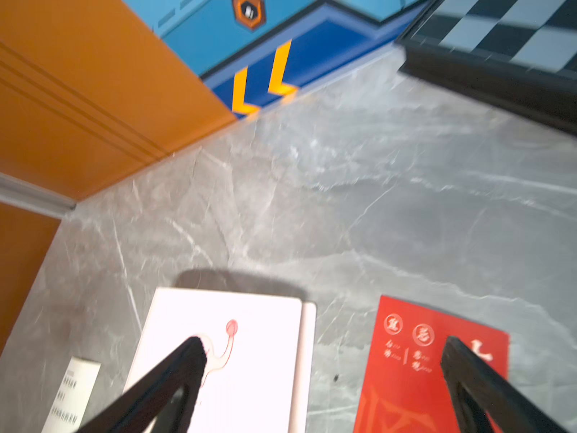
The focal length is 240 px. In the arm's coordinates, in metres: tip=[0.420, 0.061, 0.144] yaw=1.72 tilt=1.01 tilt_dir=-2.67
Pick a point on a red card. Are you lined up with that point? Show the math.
Red card: pixel (404, 399)
Where the gripper would land if it went straight down: (392, 347)
Gap right in the picture ~ 0.005 m
Gap up in the picture ~ -0.033 m
Picture right, in the arm's axes = (cos(yaw), sin(yaw)) = (cos(1.72), sin(1.72)) = (-0.149, 0.989)
Picture up, in the arm's axes = (-sin(yaw), cos(yaw)) = (-0.989, -0.149)
Move = gap right * picture right + gap up * picture up = 0.005 * (-0.149, 0.989) + (-0.033) * (-0.989, -0.149) = (0.032, 0.010) m
New position = tip + move = (0.420, 0.061) + (0.032, 0.010) = (0.452, 0.071) m
Distance to move = sqrt(0.032**2 + 0.010**2) = 0.034 m
Lined up (within 0.02 m)? 0.034 >= 0.02, so no
